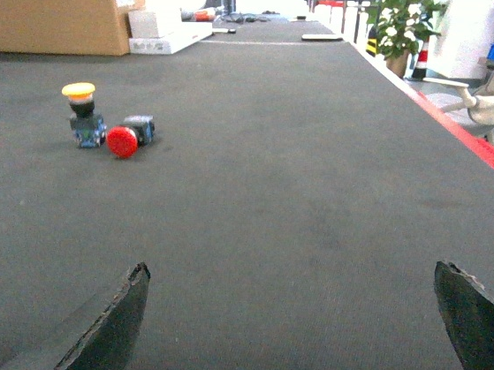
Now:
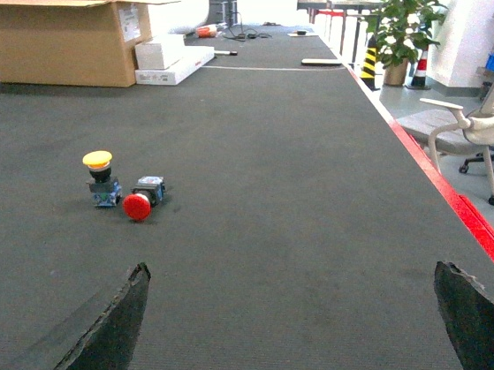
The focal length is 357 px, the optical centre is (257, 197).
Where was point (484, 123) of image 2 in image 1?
[490, 101]
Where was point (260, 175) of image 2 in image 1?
[259, 122]
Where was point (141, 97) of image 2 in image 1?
[134, 63]
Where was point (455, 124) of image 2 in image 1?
[460, 103]
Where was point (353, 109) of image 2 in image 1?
[357, 73]
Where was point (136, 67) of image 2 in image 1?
[130, 35]
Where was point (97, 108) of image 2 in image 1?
[87, 71]
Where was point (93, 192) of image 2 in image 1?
[74, 129]
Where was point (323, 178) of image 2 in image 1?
[328, 126]
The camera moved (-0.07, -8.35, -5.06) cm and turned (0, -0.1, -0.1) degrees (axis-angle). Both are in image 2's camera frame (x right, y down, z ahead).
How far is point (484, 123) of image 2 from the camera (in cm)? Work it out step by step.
In image 1: (490, 101)
Lens distortion: small
Without the rotation = (490, 101) rotated by (0, 0.1, 0.1) degrees = (491, 101)
Disparity in y = 101 - 123 = -22 px
Pixels from centre = 101 - 197 = -96 px
Depth = (focal length * move down - pixels from centre * move ahead) / disparity = (357 * (-8.35) - (-96) * (-5.06)) / (-22) = (-2980.95 - 485.76) / (-22) = -3466.71 / (-22) = 157.6 cm
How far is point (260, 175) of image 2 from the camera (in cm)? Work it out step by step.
In image 1: (259, 122)
Lens distortion: small
Without the rotation = (259, 122) rotated by (0, 0.1, 0.1) degrees = (260, 122)
Disparity in y = 122 - 175 = -53 px
Pixels from centre = 122 - 197 = -75 px
Depth = (focal length * move down - pixels from centre * move ahead) / disparity = (357 * (-8.35) - (-75) * (-5.06)) / (-53) = (-2980.95 - 379.5) / (-53) = -3360.45 / (-53) = 63.4 cm
